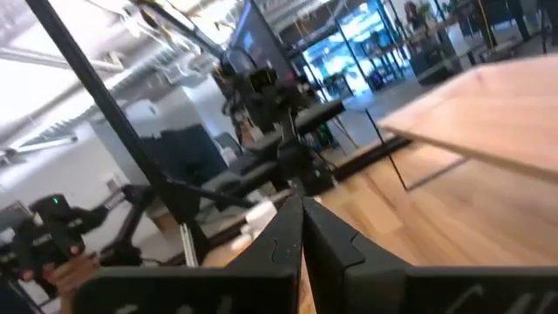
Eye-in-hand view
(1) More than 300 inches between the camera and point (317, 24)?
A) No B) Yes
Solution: A) No
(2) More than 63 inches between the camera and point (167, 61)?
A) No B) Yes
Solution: B) Yes
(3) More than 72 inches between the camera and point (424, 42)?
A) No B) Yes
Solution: B) Yes
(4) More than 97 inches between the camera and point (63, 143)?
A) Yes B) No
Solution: A) Yes
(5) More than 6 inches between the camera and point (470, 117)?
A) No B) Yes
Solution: B) Yes
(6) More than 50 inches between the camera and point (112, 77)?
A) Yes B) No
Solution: A) Yes
